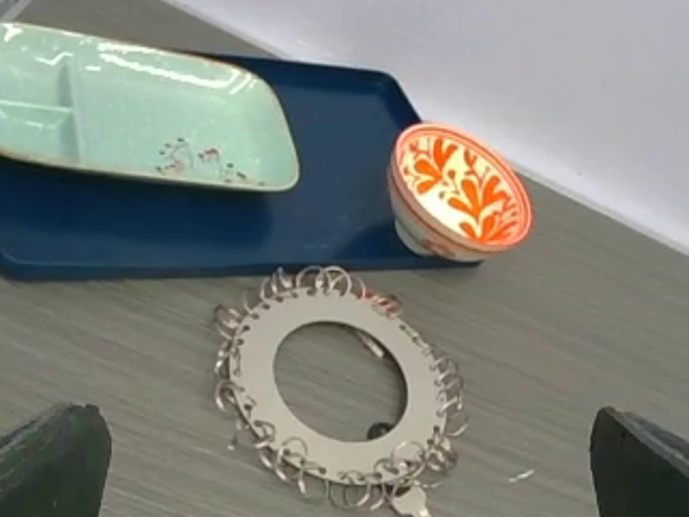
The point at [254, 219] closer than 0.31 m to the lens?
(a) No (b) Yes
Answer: a
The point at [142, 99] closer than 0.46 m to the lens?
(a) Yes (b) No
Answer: b
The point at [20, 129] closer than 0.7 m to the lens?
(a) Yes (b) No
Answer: a
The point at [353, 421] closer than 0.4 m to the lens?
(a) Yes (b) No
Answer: b
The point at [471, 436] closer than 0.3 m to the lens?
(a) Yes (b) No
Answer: b
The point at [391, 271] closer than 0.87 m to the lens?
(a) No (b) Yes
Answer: b
